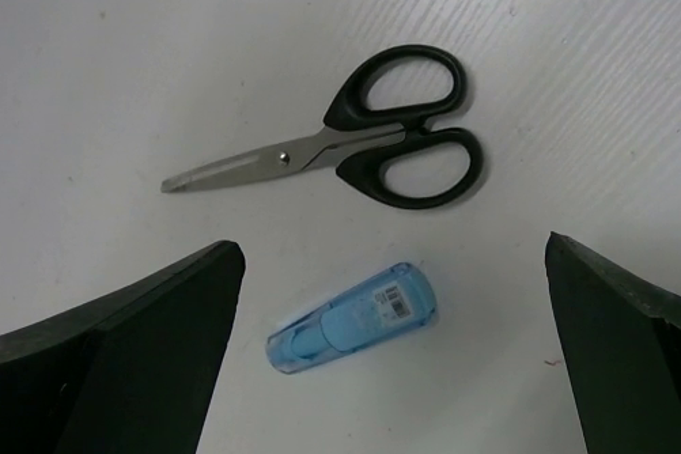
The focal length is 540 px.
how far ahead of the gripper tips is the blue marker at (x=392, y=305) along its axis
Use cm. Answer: 2.0 centimeters
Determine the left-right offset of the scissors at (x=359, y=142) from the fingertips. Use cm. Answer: 1.6 centimeters left
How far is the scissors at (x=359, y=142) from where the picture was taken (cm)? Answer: 22.0 centimeters
